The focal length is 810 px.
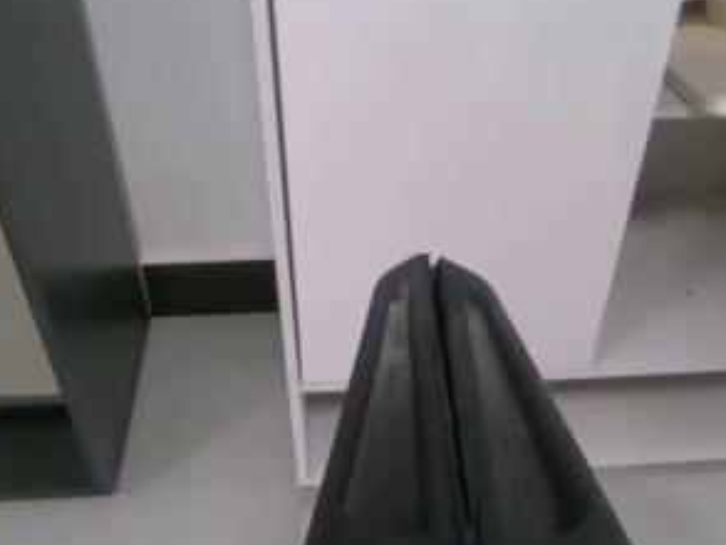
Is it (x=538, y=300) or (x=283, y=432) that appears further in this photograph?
(x=283, y=432)

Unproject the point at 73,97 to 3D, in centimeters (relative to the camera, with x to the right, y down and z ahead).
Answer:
(-23.8, -14.2, 68.1)

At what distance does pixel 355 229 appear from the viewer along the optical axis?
56.6cm

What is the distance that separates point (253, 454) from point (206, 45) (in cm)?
38.1

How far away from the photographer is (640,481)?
29.62 inches

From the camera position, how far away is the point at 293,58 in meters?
0.486

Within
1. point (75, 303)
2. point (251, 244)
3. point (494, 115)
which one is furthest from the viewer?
point (251, 244)

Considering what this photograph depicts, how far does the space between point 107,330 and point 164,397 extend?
11.2 cm

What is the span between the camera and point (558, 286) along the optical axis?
2.023ft

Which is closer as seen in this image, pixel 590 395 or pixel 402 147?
pixel 402 147

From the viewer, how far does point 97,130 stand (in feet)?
2.436

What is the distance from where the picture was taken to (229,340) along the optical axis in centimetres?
89.4

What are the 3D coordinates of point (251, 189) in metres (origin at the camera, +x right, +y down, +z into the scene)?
(-0.116, -0.084, 0.851)

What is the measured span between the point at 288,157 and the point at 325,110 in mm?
39

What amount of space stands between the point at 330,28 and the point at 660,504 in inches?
20.62

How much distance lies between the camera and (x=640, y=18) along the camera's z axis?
49.3 cm

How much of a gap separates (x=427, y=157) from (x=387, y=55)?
0.246ft

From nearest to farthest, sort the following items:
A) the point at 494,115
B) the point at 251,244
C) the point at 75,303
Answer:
the point at 494,115, the point at 75,303, the point at 251,244

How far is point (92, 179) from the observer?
28.59 inches

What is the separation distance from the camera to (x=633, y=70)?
51.3cm

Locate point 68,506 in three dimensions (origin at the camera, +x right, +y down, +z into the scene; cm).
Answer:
(-26.7, 21.2, 73.0)

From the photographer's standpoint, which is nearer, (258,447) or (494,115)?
(494,115)

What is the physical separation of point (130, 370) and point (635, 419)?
0.494 metres
